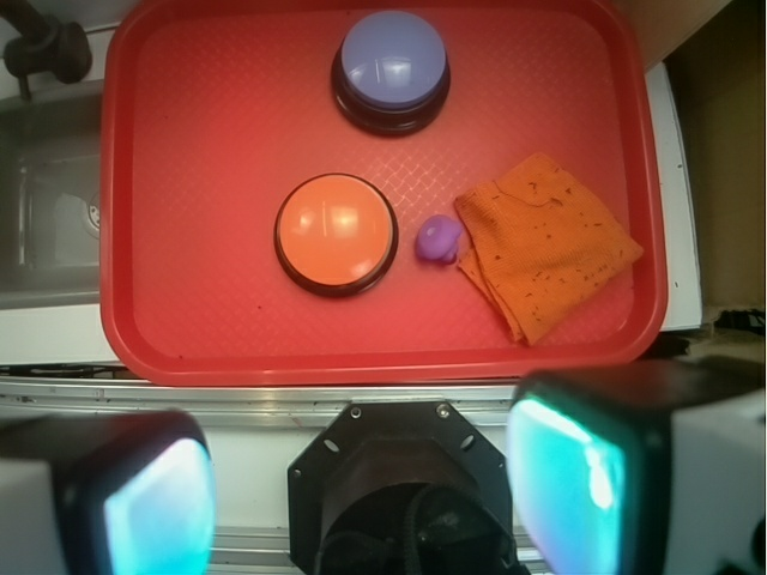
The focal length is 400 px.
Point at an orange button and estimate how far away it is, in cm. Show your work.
Location: (336, 231)
Edge pixels: (275, 235), (397, 235)
Apparent span = 397 − 275 = 122 px
Physical span ≈ 7.9 cm
Depth = focal length × physical span ÷ apparent span = 400 × 7.9 ÷ 122 = 25.9 cm
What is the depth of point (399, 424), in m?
0.26
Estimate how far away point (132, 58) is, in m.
0.28
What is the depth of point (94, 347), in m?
0.28
